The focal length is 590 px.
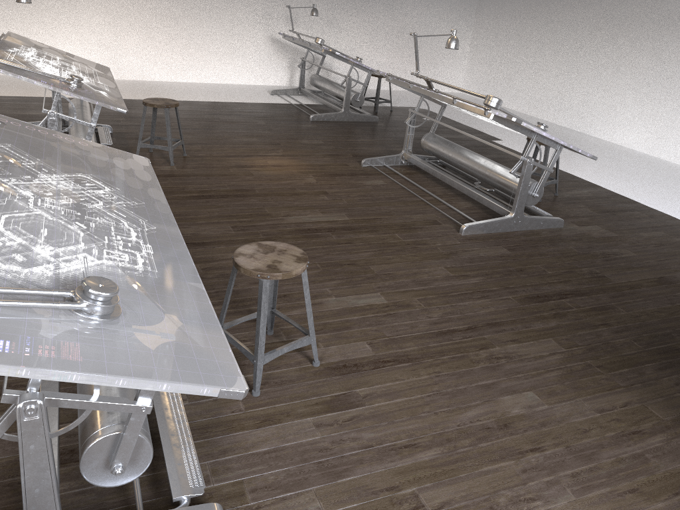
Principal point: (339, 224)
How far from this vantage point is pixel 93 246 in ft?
6.17

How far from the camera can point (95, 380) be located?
1.28 m

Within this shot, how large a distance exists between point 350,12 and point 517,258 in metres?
7.10

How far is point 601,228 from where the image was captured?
4.80 metres

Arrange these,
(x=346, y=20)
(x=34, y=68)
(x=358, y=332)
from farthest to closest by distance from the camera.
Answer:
(x=346, y=20) > (x=34, y=68) > (x=358, y=332)

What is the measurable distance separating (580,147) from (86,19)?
7090 mm

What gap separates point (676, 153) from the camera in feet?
24.3

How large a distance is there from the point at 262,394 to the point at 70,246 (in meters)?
1.02

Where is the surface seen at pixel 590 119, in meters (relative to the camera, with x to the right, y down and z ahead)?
(3.66, -1.53, 8.61)

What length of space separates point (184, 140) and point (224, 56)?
386 centimetres

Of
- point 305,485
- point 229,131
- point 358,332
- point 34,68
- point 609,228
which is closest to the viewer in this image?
point 305,485

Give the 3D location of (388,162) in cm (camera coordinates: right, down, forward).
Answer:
(49, -62, 591)

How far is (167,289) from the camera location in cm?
180

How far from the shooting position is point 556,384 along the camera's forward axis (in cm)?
270

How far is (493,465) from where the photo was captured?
2.18 meters

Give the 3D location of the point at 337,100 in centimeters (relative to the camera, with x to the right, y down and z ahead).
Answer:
(-3, -184, 875)

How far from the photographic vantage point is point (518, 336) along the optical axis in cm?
306

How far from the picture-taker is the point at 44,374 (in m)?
1.23

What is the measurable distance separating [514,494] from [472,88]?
389 inches

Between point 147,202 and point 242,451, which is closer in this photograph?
point 242,451

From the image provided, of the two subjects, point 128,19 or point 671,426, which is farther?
point 128,19

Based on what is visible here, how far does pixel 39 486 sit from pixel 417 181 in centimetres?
439

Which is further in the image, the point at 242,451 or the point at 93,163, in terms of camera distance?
the point at 93,163
